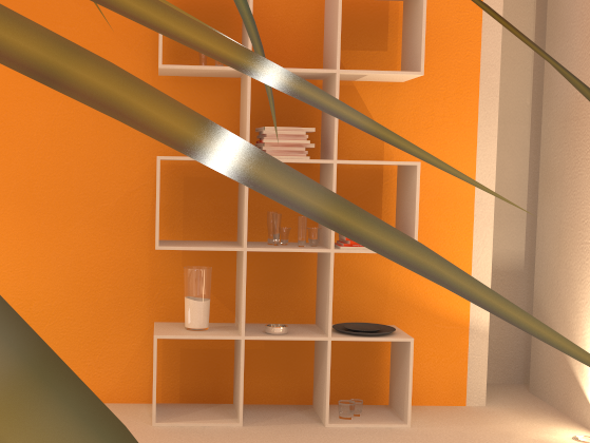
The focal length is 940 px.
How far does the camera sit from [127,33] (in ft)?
14.5

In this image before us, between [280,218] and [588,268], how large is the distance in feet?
4.78

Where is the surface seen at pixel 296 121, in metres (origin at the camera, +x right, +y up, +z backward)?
(0.00, 0.48, -4.58)

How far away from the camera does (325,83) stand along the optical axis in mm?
4451

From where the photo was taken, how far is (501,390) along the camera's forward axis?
5.16m

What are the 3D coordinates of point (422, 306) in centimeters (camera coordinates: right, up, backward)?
(63, -42, -472)

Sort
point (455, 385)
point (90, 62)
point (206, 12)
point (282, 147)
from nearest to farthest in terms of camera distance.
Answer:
point (90, 62), point (282, 147), point (206, 12), point (455, 385)

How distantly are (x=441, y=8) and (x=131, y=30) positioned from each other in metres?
1.51

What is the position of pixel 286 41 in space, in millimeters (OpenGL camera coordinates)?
(-43, 869, -4547)

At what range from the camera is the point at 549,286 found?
4.92 m

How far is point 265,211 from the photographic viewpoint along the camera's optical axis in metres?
4.58

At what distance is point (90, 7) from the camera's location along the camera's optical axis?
4401 millimetres

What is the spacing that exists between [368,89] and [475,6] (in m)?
0.66

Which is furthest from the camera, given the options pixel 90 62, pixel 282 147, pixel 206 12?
pixel 206 12

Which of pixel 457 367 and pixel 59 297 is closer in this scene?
pixel 59 297

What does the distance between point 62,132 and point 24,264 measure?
0.66m

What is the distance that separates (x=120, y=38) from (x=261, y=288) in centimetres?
139

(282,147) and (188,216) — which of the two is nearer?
(282,147)

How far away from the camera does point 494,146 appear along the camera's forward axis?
15.5ft

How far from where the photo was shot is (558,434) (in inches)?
171

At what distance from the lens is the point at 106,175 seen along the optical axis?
14.6 feet

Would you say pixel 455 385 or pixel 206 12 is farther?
pixel 455 385

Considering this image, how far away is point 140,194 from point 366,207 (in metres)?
1.11
